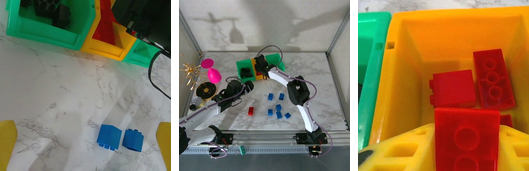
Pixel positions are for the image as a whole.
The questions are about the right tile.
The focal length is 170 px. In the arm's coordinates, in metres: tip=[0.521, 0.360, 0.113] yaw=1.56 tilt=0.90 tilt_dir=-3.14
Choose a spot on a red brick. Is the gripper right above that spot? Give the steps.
Red brick: at (466, 136)
Where the gripper would land: (466, 134)
Offset right in the image ≈ 0.000 m
Offset up in the image ≈ -0.003 m
Image right, in the arm's axes = (cos(yaw), sin(yaw)) = (cos(1.56), sin(1.56)) = (0.011, 1.000)
Image up, in the arm's axes = (-sin(yaw), cos(yaw)) = (-1.000, 0.011)
Move = offset right × image right + offset up × image up = 0.000 × (0.011, 1.000) + (-0.003) × (-1.000, 0.011) = (0.003, 0.000) m
Target = tip + move = (0.521, 0.360) + (0.003, 0.000) = (0.524, 0.360) m
Distance to move = √(0.003² + 0.000²) = 0.003 m
Lined up (within 0.02 m)? 0.003 < 0.02, so yes
